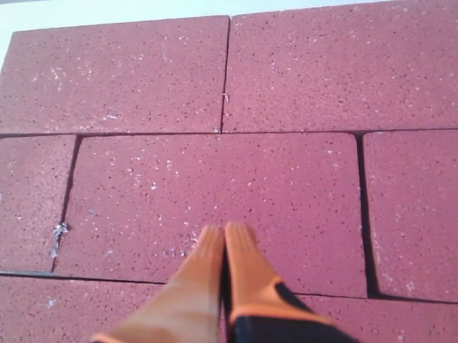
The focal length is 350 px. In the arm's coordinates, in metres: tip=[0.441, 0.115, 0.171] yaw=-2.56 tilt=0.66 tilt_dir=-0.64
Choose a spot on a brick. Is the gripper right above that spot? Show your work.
Brick: pixel (411, 166)
Going straight down, the gripper lands at: (272, 250)
Offset right in the picture ≈ 0.098 m
Offset up in the picture ≈ 0.060 m
Picture right, in the arm's axes = (cos(yaw), sin(yaw)) = (cos(-2.56), sin(-2.56)) = (-0.836, -0.549)
Picture up, in the arm's axes = (-sin(yaw), cos(yaw)) = (0.549, -0.836)
Move = offset right × picture right + offset up × picture up = 0.098 × (-0.836, -0.549) + 0.060 × (0.549, -0.836) = (-0.049, -0.104) m
New position = tip + move = (0.441, 0.115) + (-0.049, -0.104) = (0.392, 0.011) m
Length of the move = √((-0.049)² + (-0.104)²) = 0.115 m
Lined up (within 0.02 m)? 0.115 ≥ 0.02, so no
